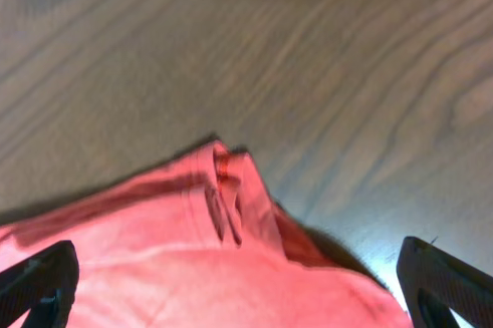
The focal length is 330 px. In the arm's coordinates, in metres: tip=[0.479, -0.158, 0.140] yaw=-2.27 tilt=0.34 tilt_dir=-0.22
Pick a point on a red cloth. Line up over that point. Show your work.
Red cloth: at (199, 258)
Going straight down, the gripper lands at: (268, 169)
Offset right in the image ≈ -0.055 m
Offset up in the image ≈ -0.075 m
Image right, in the arm's axes = (cos(yaw), sin(yaw)) = (cos(-2.27), sin(-2.27)) = (-0.644, -0.765)
Image up, in the arm's axes = (-sin(yaw), cos(yaw)) = (0.765, -0.644)
Move = offset right · image right + offset up · image up = -0.055 · (-0.644, -0.765) + (-0.075) · (0.765, -0.644) = (-0.022, 0.090) m
Target = tip + move = (0.479, -0.158) + (-0.022, 0.090) = (0.457, -0.068) m
Distance to move = √((-0.022)² + 0.090²) = 0.093 m
Lined up before moving (within 0.02 m)? 0.093 ≥ 0.02, so no
